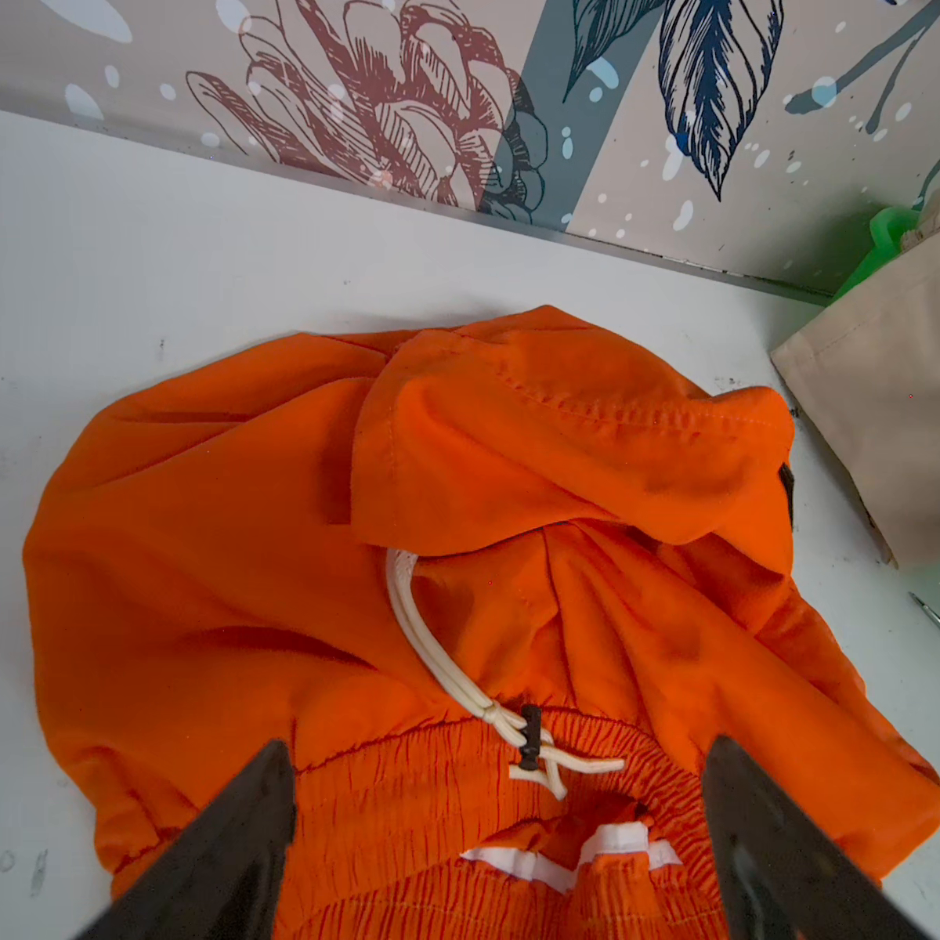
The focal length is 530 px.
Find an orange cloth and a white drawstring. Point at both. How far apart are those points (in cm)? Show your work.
Orange cloth: pixel (511, 448), depth ≈ 20.2 cm
White drawstring: pixel (454, 680), depth ≈ 20.4 cm
Offset in the image plane ≈ 8.7 cm
Depth offset = 20.4 - 20.2 = 0.2 cm
Straight-line distance = √(offset in the image plane² + depth offset²) = √(8.7² + 0.2²) = 8.7 cm
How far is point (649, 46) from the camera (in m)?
0.386
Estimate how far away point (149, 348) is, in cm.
27.6
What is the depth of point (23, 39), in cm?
31.8
